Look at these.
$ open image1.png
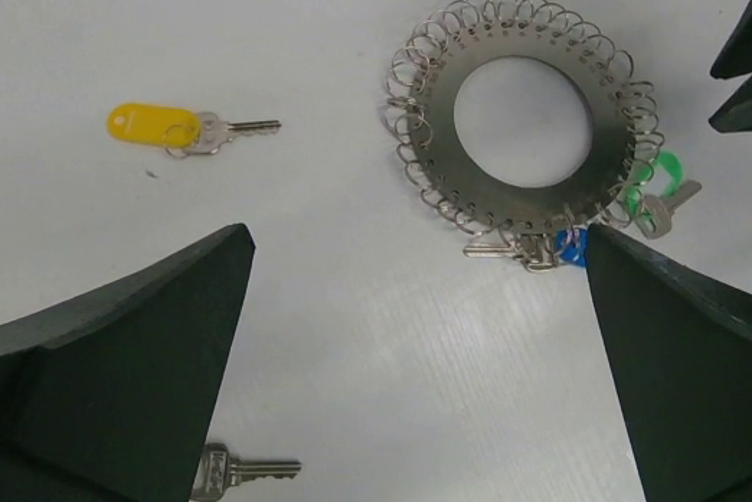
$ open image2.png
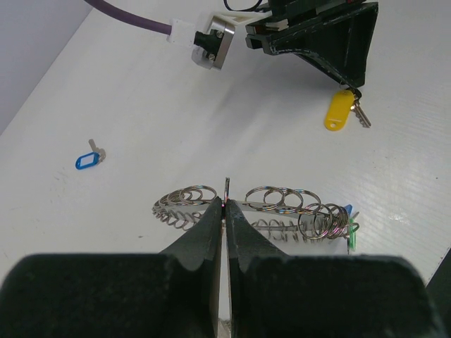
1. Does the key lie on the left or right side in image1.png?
left
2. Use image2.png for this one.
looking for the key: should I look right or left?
right
